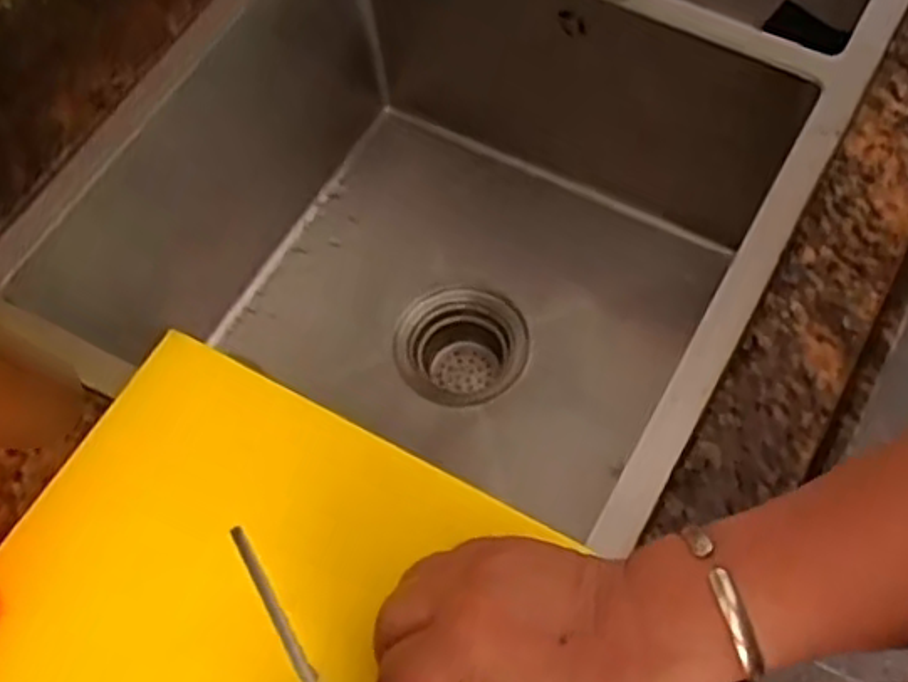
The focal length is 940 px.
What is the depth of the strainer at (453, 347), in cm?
83.0
